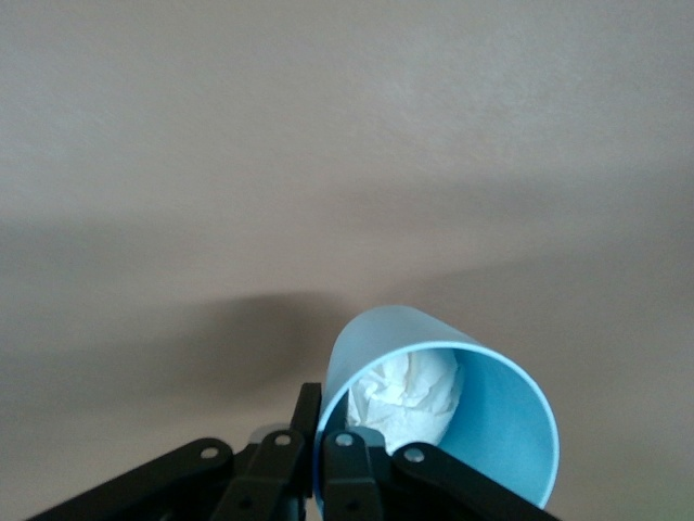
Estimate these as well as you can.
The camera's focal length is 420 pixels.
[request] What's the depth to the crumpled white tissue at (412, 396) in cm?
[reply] 17.8 cm
